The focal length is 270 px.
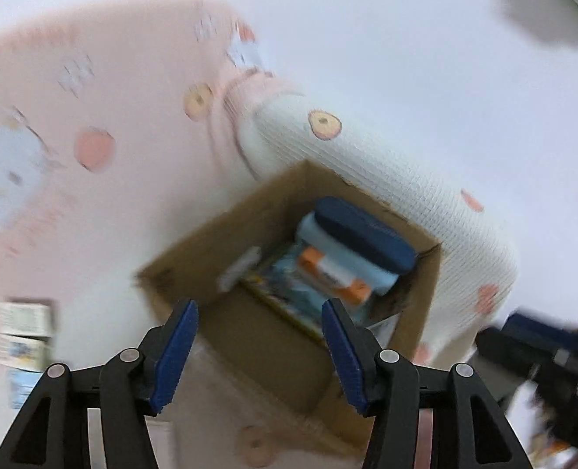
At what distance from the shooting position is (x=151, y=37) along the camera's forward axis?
0.325 meters

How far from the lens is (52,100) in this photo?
0.791ft

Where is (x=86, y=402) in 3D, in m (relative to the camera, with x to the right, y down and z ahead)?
(-0.066, 0.057, 0.057)

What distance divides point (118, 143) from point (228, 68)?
0.862 feet

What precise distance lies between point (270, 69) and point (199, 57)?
5.79 inches

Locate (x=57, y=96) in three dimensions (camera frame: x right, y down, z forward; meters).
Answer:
(-0.334, -0.207, 0.246)

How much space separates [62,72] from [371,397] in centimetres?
48.5

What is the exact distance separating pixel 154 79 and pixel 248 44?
217 mm

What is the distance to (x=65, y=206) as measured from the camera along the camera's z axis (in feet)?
1.061

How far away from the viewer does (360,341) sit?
9.4 centimetres

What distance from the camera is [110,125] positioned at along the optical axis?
1.131ft

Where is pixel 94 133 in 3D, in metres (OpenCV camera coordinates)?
(-0.308, -0.165, 0.328)

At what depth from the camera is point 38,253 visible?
29.7cm

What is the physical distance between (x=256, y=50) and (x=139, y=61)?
0.249 metres

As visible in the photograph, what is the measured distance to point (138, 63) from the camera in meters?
0.333

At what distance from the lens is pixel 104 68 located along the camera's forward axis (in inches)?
11.38

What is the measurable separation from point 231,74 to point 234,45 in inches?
2.96

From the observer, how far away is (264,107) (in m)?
0.445
